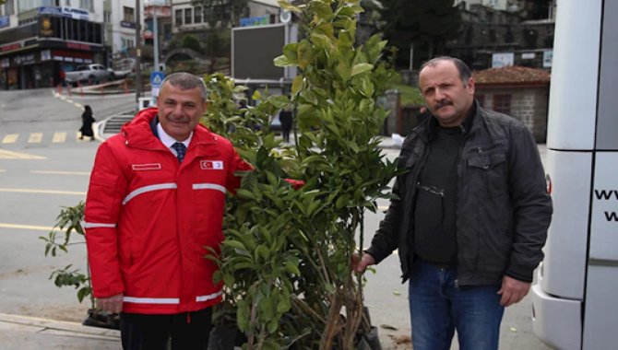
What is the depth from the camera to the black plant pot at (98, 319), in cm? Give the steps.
Edge pixels: (83, 321), (119, 327)
True size parallel to the image plane ≈ 28.9 cm
Size in the image = √((119 - 83)² + (327 - 321)²) = 36 px
Focal length ≈ 580 px
Depth = focal length × true size / size in the image = 580 × 28.9 / 36 = 465.6 cm
